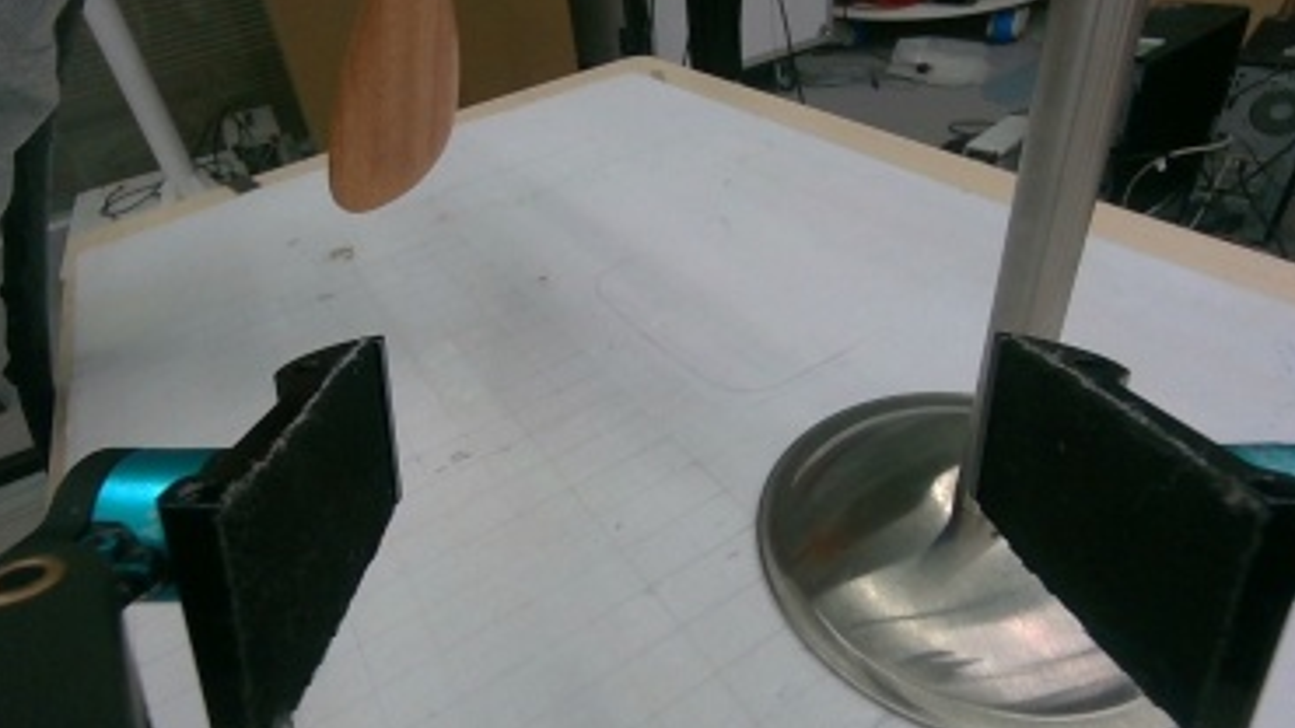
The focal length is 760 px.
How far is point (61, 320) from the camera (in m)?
0.50
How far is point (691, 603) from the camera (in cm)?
25.5
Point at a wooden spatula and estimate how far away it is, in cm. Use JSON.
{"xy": [400, 64], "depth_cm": 27.6}
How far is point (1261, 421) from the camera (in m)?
0.28
